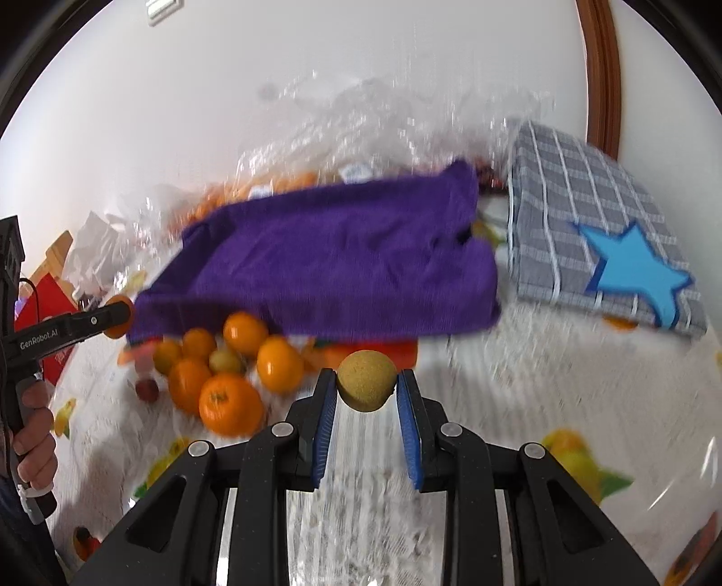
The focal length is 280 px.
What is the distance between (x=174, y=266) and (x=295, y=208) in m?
0.175

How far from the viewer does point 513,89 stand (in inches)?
10.03

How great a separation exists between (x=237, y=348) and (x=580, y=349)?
0.252m

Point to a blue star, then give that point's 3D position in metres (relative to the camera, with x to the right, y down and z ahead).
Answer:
(600, 244), at (0.230, -0.061, 0.196)

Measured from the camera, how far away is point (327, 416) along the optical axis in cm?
8.8

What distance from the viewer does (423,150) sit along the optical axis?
334mm

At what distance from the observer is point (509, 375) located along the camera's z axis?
157 millimetres

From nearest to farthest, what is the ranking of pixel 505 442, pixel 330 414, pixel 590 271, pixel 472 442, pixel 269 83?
pixel 472 442
pixel 330 414
pixel 505 442
pixel 590 271
pixel 269 83

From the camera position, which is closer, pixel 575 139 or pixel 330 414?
pixel 330 414

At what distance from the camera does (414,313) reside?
17.6 cm

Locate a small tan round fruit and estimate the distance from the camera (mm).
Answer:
(366,381), 111 mm

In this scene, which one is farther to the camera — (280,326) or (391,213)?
(391,213)

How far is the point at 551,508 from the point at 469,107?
0.363m

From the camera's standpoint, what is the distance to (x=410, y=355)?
0.181m

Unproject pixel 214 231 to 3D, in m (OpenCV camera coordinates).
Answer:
(-0.210, -0.103, 0.333)

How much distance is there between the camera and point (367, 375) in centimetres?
11.2

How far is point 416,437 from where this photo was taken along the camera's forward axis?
71 mm

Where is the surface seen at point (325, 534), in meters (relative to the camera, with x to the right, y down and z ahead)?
(-0.021, 0.119, 0.107)

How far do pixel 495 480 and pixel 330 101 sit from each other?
0.497 metres
